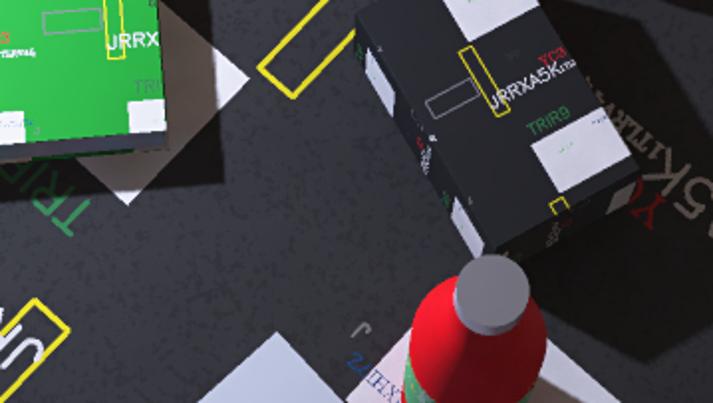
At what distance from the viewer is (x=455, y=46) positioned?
1305 millimetres

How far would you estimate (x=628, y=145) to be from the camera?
135.9 centimetres

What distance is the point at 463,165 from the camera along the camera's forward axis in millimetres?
1290

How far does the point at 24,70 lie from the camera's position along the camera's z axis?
4.359 ft
